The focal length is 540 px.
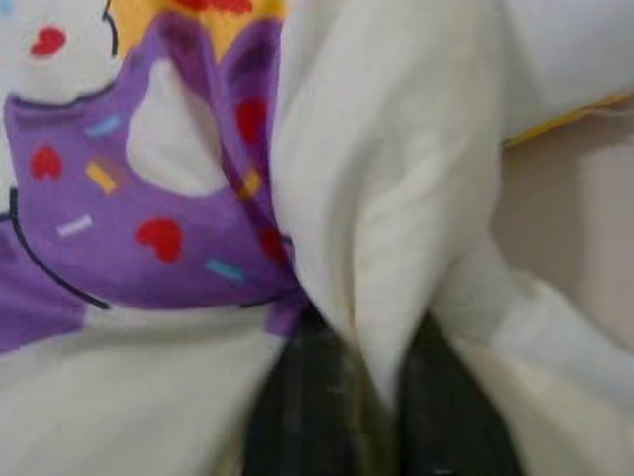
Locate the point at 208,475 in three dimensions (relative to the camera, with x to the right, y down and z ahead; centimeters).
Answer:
(-1.7, 3.8, 8.4)

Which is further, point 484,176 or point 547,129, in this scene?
point 547,129

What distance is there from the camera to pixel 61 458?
0.294 ft

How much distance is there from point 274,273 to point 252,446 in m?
0.04

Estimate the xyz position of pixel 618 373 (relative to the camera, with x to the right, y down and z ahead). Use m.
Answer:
(0.061, 0.028, 0.108)

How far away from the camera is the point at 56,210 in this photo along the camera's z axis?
107 millimetres

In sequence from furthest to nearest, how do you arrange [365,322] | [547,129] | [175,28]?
1. [547,129]
2. [175,28]
3. [365,322]

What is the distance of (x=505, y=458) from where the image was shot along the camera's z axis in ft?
0.23

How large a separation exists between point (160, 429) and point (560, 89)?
0.11 metres

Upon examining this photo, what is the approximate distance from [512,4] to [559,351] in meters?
0.07

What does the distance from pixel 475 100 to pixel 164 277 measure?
0.07 meters

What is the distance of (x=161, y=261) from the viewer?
98 mm

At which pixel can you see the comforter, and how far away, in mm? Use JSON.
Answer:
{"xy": [374, 206], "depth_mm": 90}

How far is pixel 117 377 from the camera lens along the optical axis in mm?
97

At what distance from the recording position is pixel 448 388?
7.9cm

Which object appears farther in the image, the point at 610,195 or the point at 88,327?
the point at 610,195

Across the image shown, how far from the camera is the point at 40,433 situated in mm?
93

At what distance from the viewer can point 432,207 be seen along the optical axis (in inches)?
3.48
